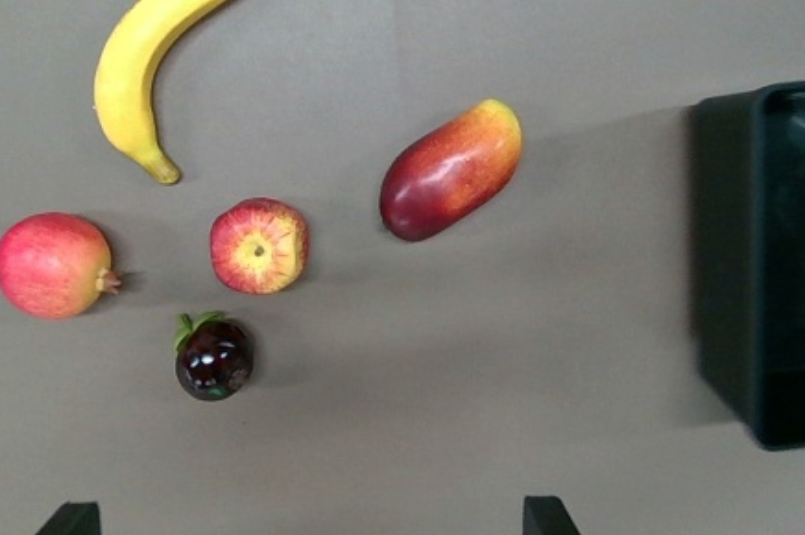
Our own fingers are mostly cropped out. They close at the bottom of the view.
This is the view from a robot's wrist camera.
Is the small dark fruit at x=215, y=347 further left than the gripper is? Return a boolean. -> true
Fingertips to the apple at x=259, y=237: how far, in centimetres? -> about 34.2 cm
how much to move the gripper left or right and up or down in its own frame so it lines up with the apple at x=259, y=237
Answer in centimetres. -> 6.1 cm left and 3.9 cm up
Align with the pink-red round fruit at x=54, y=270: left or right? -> left
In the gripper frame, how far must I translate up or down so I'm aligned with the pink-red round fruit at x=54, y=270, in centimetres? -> 1.7 cm up
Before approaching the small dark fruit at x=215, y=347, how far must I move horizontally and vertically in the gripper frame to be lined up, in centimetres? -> 9.8 cm left and 4.4 cm down
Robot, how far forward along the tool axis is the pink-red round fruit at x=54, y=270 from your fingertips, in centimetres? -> about 32.9 cm
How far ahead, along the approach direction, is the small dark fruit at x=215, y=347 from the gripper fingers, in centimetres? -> about 35.8 cm
